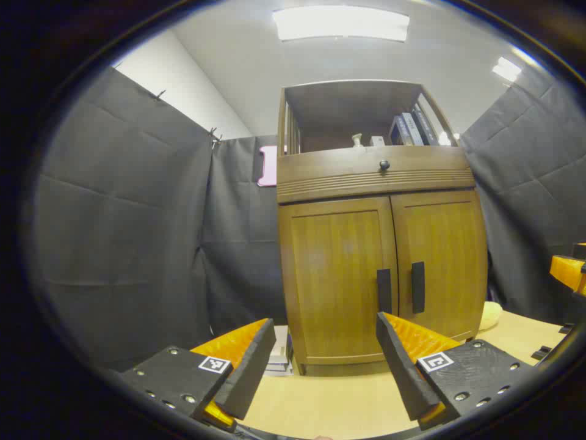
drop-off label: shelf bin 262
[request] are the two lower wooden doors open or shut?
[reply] shut
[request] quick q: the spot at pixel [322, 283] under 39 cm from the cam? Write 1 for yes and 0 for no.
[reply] 1
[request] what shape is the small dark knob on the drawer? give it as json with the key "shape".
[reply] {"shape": "round"}
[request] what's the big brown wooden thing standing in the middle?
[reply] a cabinet
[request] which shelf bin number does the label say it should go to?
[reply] bin 262
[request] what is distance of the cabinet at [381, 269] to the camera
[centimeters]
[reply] 26.3 cm.
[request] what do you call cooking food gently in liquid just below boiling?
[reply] simmering
